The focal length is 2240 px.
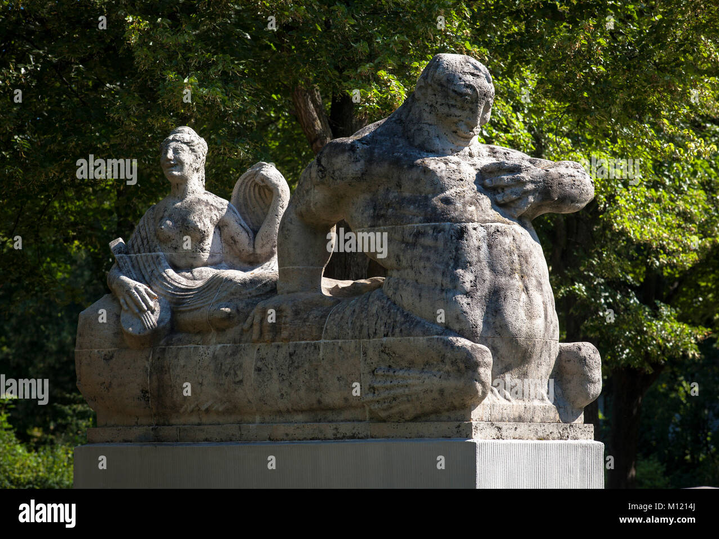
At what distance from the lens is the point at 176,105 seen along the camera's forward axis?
22373 mm

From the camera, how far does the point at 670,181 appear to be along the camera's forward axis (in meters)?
31.0

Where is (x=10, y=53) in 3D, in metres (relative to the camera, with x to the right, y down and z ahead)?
(-4.12, -2.55, 26.43)

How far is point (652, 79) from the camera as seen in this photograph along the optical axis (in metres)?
25.1

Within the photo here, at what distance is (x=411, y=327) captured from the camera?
41.1 ft

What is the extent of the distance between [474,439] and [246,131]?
13.4m

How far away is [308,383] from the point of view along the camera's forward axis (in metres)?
13.3

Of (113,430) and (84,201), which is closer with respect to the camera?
(113,430)

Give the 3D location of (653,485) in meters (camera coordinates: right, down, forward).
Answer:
(5.56, 4.09, 42.41)

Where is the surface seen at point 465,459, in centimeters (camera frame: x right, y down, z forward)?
(56, 101, 1192)

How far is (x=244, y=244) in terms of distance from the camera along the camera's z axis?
52.3 feet

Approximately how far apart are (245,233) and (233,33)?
8703mm

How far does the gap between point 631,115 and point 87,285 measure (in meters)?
12.3

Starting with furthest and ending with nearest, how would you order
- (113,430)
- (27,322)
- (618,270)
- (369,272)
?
(27,322) > (618,270) > (369,272) > (113,430)

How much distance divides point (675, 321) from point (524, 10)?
6.42 meters

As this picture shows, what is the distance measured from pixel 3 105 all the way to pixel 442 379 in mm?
13690

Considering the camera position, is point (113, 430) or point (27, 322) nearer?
point (113, 430)

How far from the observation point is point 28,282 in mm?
29292

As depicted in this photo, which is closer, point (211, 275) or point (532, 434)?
point (532, 434)

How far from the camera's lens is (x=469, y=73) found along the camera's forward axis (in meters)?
13.4

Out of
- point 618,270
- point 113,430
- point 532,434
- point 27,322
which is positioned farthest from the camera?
point 27,322

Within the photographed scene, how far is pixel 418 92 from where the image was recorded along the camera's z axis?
44.5 feet

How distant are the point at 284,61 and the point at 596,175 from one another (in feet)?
14.7
